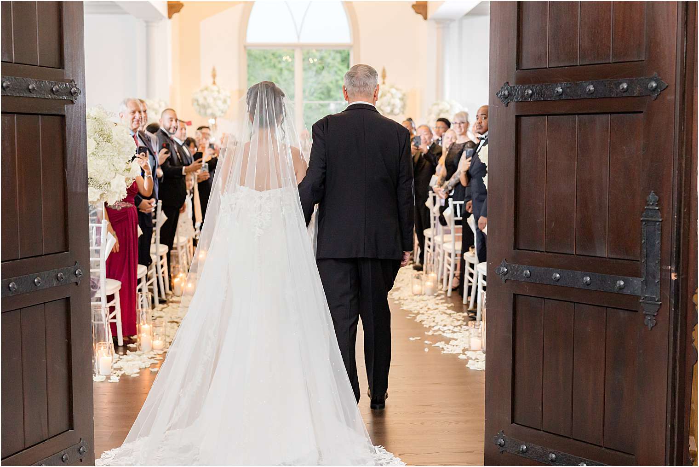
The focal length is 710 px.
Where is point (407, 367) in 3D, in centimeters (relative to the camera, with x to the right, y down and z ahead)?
(41, 94, 497)

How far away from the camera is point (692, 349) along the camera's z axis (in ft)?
8.83

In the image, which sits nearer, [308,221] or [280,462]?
[280,462]

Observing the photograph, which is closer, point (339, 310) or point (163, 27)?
point (339, 310)

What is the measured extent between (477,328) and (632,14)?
10.6ft

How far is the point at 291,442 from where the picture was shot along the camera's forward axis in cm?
326

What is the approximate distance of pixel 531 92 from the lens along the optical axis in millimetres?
2938

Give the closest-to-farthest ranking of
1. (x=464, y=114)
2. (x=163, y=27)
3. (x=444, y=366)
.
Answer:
(x=444, y=366) → (x=464, y=114) → (x=163, y=27)

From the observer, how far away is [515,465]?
3.13 metres

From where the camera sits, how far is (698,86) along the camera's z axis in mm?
2572

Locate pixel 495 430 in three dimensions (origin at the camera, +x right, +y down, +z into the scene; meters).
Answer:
(0.66, 0.88, 3.18)

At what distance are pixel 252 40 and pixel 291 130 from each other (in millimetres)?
11903

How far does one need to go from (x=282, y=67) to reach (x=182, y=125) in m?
6.06

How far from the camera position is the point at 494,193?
3.11m

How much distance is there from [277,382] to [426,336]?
2.67 m

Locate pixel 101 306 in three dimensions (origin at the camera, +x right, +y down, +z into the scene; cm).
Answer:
(-171, 50, 489)

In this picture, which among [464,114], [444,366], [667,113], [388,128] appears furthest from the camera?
[464,114]

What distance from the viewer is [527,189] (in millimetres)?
3025

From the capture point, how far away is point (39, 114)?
2.80 m

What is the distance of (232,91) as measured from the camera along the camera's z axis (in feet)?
48.9

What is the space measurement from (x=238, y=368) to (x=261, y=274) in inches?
18.6

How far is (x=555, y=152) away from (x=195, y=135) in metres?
10.8

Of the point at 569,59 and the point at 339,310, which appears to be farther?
the point at 339,310
